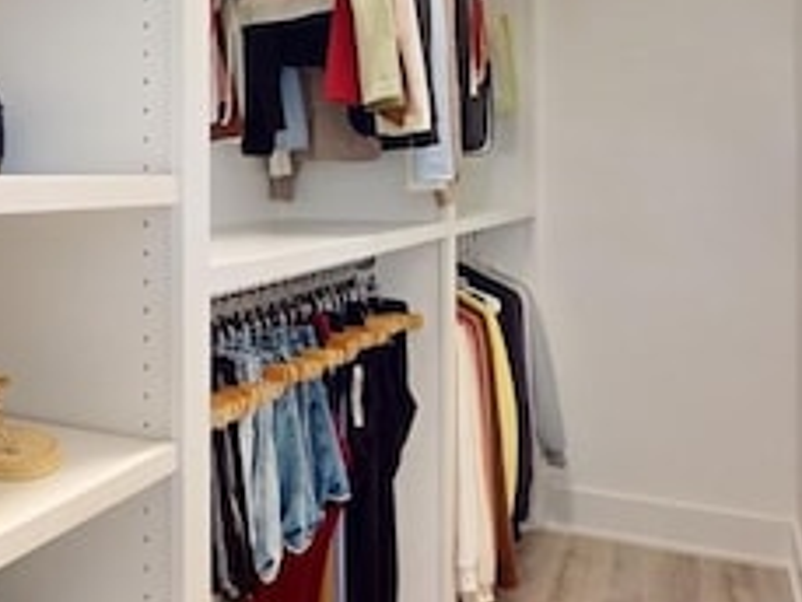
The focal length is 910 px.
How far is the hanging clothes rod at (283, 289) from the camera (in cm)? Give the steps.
Edges: (210, 310), (373, 271)
True size ≈ 33.6 cm
Apparent size = √((373 − 210)² + (310 − 271)²) = 168 px
Distance from the camera = focal length × true size / apparent size = 910 × 33.6 / 168 = 182.0 cm
